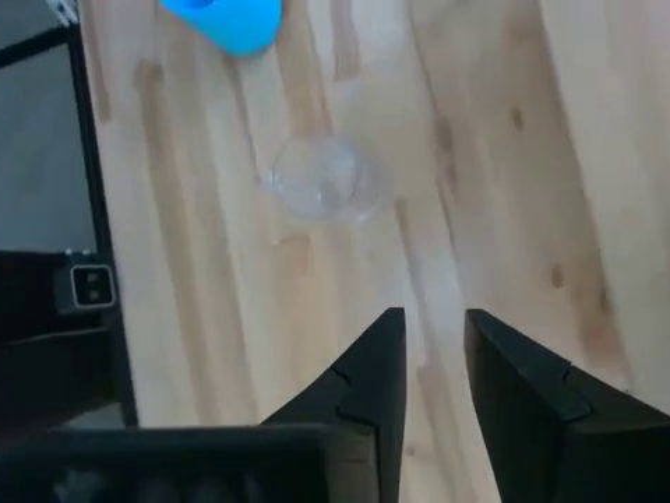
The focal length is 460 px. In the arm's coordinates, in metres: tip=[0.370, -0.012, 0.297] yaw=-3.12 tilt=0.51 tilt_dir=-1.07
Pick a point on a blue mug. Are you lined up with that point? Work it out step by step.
Blue mug: pixel (224, 21)
Where the gripper would land: (499, 301)
Offset right in the image ≈ -0.238 m
Offset up in the image ≈ 0.254 m
Image right, in the arm's axes = (cos(yaw), sin(yaw)) = (cos(-3.12), sin(-3.12)) = (-1.000, -0.022)
Image up, in the arm's axes = (-sin(yaw), cos(yaw)) = (0.022, -1.000)
Move = offset right × image right + offset up × image up = -0.238 × (-1.000, -0.022) + 0.254 × (0.022, -1.000) = (0.244, -0.249) m
Goal = tip + move = (0.370, -0.012) + (0.244, -0.249) = (0.614, -0.261) m
Distance to move = √(0.244² + (-0.249)²) = 0.349 m
Lined up (within 0.02 m)? 0.349 ≥ 0.02, so no
